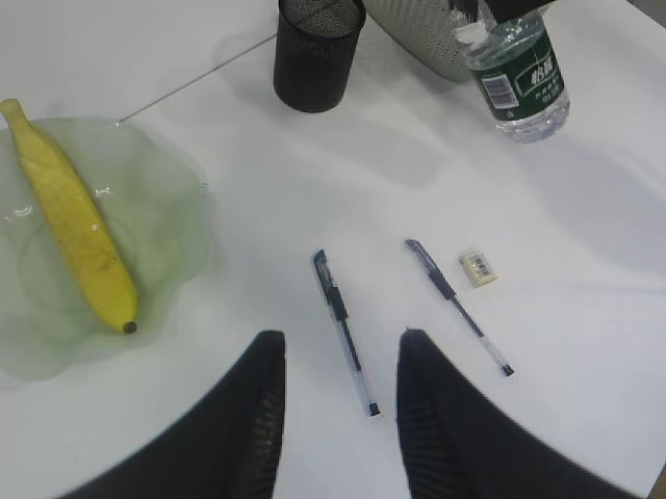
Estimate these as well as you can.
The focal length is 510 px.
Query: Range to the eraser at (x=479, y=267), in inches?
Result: 19.3 inches
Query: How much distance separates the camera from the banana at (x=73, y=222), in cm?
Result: 41.5 centimetres
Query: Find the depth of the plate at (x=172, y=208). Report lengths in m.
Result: 0.434 metres
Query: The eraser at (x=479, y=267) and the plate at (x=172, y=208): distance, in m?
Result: 0.286 metres
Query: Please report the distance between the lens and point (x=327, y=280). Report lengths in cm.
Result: 45.8 centimetres
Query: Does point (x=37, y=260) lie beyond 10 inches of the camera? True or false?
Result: true
